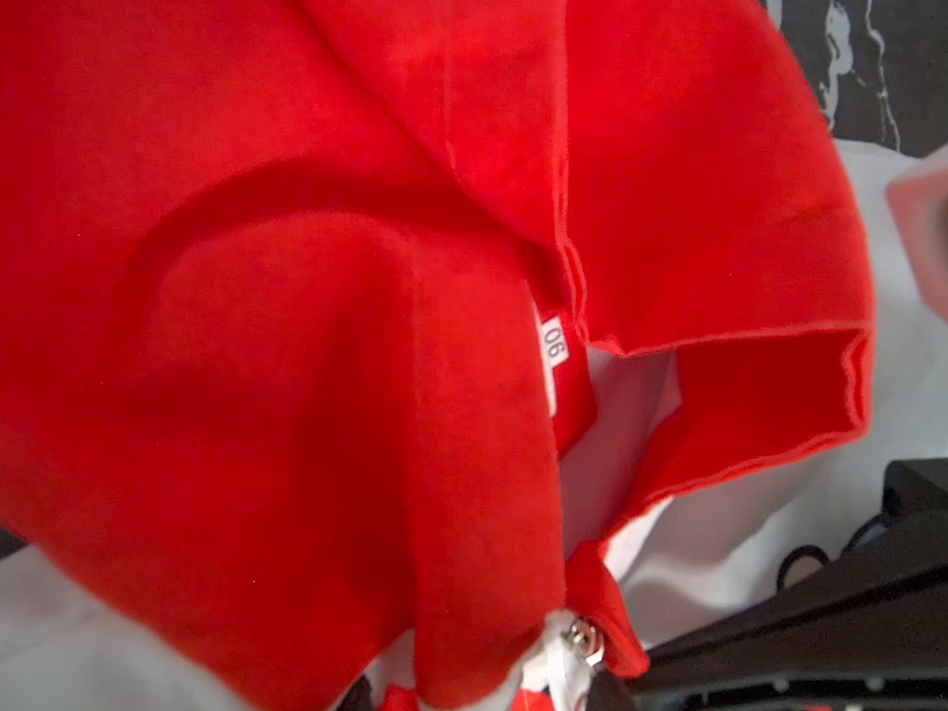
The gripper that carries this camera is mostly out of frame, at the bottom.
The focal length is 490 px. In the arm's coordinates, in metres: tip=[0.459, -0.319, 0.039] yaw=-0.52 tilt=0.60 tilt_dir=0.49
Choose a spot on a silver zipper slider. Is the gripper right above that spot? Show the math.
Silver zipper slider: at (585, 639)
Where the gripper would land: (489, 700)
Error right in the image ≈ 0.016 m
Error up in the image ≈ 0.012 m
Image right, in the arm's axes = (cos(yaw), sin(yaw)) = (cos(-0.52), sin(-0.52)) = (0.868, -0.497)
Image up, in the arm's axes = (-sin(yaw), cos(yaw)) = (0.497, 0.868)
Move = error right × image right + error up × image up = 0.016 × (0.868, -0.497) + 0.012 × (0.497, 0.868) = (0.020, 0.002) m
Target = tip + move = (0.459, -0.319) + (0.020, 0.002) = (0.479, -0.317) m
Length of the move = √(0.020² + 0.002²) = 0.02010 m
Lined up (within 0.02 m)? 0.02010 ≥ 0.02, so no
